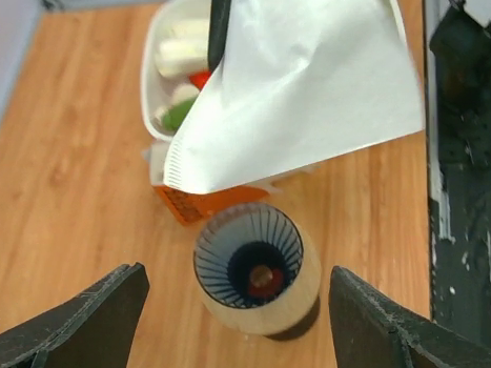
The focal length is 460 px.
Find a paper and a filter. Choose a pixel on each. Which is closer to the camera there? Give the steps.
Paper: at (310, 95), depth ~ 18.1 cm
Filter: at (257, 266), depth ~ 45.9 cm
Depths: 18.1 < 45.9
Closer: paper
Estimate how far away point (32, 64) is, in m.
0.848
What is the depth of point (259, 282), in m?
0.450
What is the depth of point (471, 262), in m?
0.529
